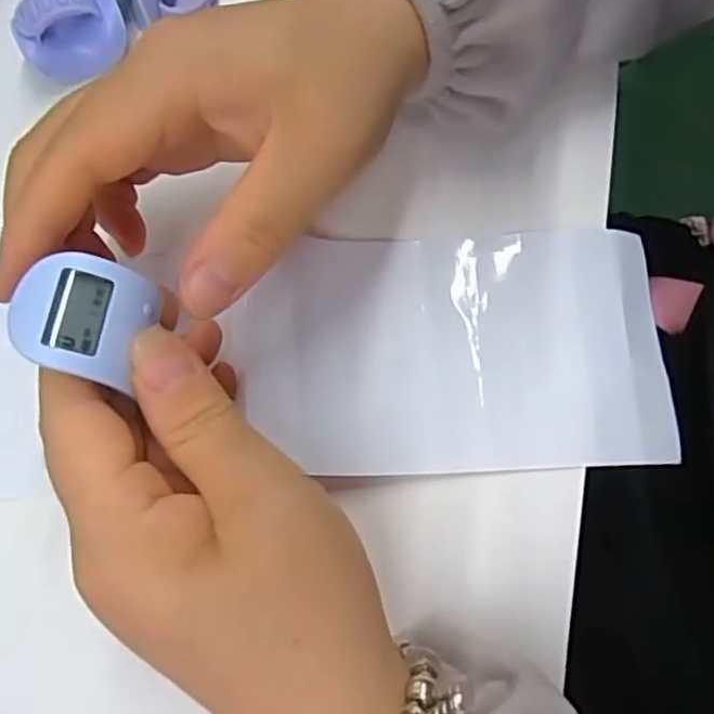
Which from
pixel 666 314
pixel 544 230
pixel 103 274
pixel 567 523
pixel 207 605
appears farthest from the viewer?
pixel 666 314

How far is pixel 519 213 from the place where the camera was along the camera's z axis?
0.883ft

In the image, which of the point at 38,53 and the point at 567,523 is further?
the point at 38,53

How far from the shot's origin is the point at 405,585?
234 mm

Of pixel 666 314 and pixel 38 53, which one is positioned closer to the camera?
pixel 38 53

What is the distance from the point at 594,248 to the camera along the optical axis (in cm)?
26.6

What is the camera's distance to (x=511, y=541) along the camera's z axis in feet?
0.782

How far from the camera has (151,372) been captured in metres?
0.179

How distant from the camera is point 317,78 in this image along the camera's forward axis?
0.185 m

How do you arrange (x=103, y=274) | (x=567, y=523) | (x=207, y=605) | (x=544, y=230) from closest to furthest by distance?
(x=207, y=605), (x=103, y=274), (x=567, y=523), (x=544, y=230)

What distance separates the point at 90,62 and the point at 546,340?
208 millimetres

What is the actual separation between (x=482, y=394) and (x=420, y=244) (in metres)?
0.061

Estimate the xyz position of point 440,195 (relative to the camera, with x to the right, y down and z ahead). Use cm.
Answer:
(3.1, -6.1, 27.1)

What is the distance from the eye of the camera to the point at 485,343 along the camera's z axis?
25.5cm

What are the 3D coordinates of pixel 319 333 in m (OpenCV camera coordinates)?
(-0.013, -0.008, 0.243)

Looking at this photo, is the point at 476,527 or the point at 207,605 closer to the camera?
the point at 207,605

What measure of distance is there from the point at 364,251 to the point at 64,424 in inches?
5.05

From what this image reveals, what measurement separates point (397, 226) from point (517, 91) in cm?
6.2

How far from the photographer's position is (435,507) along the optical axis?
0.242 metres

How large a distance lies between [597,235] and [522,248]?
0.093 feet

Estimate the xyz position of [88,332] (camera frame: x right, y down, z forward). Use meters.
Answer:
(-0.068, -0.006, 0.176)

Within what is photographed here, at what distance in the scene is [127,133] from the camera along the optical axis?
17.8cm

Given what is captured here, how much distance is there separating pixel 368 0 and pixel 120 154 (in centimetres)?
8.7
